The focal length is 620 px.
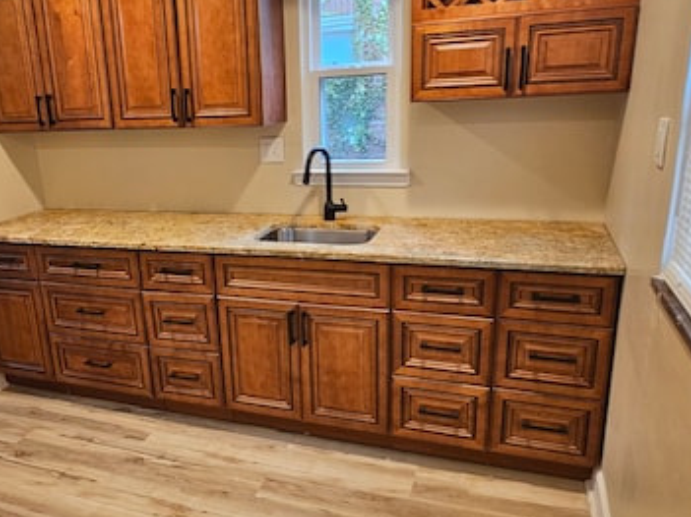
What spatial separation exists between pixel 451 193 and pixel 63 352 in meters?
1.96

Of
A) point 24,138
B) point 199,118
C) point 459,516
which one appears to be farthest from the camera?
point 24,138

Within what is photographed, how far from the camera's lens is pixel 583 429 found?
2.30 meters

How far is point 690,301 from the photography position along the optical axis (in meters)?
1.36

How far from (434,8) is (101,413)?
2283 mm

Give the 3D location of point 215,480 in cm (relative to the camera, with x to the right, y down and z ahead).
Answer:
(-51, 87, 237)

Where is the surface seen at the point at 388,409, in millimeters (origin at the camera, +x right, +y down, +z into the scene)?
(161, 597, 2474)

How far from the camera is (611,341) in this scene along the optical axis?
2.19 meters

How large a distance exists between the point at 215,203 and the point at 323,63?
0.87 m

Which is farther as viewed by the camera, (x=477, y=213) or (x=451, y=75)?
(x=477, y=213)

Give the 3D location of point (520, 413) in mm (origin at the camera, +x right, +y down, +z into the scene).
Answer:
(625, 565, 2344)

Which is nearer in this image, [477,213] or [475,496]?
[475,496]

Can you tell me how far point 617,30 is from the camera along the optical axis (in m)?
2.18

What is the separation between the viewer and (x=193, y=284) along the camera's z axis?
100 inches

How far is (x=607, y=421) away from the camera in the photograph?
2.23m

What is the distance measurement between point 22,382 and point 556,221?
8.85 ft

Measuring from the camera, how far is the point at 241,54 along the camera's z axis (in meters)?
2.52

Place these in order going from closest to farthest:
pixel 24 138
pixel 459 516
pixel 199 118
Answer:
pixel 459 516 → pixel 199 118 → pixel 24 138

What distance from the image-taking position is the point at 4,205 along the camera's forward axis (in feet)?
9.91

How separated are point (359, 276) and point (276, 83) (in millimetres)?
986

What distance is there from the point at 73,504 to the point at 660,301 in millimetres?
2032

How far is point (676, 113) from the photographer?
157 cm
